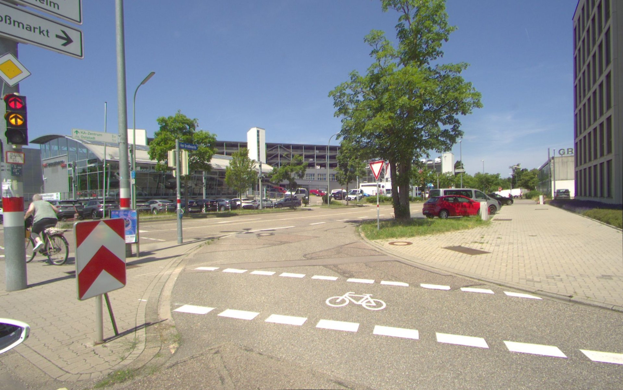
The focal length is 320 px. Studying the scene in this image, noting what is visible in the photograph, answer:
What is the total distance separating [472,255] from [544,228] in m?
6.96

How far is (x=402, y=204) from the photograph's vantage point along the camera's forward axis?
15444 millimetres

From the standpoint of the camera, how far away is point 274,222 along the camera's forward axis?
806 inches

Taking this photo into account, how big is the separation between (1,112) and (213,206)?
30.5 meters

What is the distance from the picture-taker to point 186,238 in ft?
41.3

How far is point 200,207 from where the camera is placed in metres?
33.8

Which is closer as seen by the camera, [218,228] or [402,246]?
[402,246]

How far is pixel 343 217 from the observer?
79.3 ft

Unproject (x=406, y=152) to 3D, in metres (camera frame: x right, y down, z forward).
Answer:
(4.20, -2.06, 14.20)

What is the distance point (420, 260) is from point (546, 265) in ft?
8.73

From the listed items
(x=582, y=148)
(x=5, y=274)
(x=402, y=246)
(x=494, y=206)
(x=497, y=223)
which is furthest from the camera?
(x=582, y=148)

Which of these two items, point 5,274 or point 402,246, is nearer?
point 5,274

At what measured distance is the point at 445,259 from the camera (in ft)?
26.3

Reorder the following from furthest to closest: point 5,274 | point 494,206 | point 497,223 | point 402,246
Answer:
1. point 494,206
2. point 497,223
3. point 402,246
4. point 5,274

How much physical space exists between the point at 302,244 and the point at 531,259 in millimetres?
6537

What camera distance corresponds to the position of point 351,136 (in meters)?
16.4

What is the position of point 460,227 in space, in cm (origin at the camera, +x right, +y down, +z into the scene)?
(642, 107, 1373)

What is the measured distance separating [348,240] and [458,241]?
3.66 meters

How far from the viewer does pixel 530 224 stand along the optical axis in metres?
15.0

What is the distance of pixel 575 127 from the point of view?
4107 cm

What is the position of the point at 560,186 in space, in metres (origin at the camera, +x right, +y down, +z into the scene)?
(44.78, -2.44, 57.44)

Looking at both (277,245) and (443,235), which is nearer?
(277,245)

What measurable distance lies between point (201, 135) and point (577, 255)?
77.0ft
